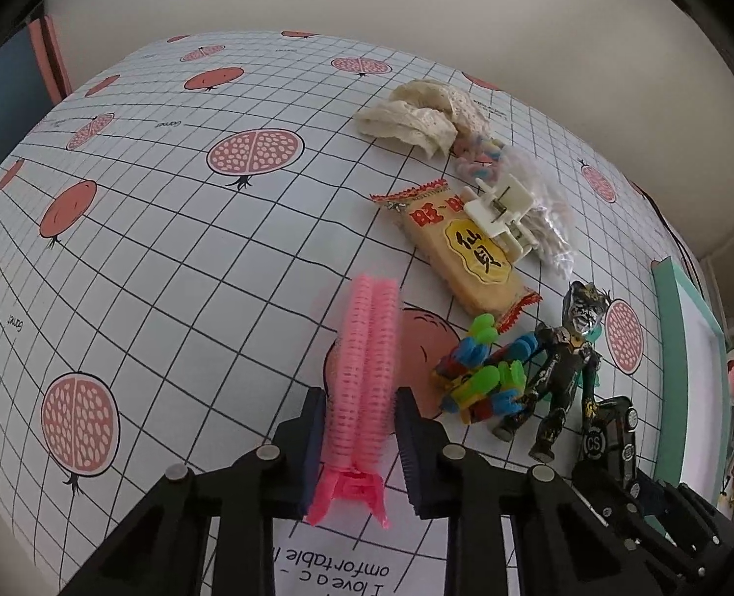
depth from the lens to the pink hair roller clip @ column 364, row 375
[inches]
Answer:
4.2 in.
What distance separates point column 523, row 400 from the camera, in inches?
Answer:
4.7 in.
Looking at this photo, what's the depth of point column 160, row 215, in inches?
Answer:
6.1 in.
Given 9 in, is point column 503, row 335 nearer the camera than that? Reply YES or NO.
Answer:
YES.
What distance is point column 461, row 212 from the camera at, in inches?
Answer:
6.2 in.
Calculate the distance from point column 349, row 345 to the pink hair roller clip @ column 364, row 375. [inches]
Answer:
0.5 in.
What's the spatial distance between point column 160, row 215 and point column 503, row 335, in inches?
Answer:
8.7 in.
